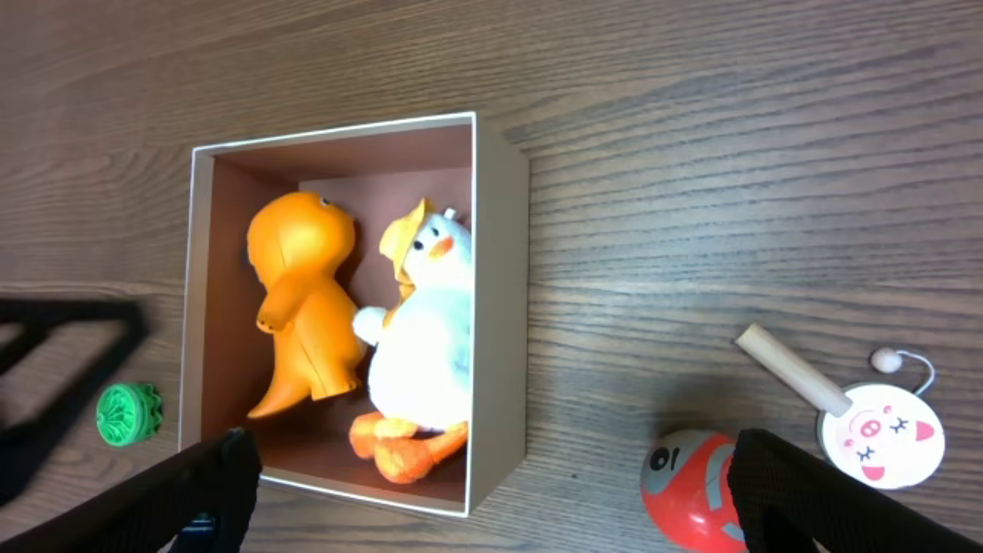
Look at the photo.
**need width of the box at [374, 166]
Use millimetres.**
208

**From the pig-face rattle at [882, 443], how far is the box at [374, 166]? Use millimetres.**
324

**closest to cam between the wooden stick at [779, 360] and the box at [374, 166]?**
wooden stick

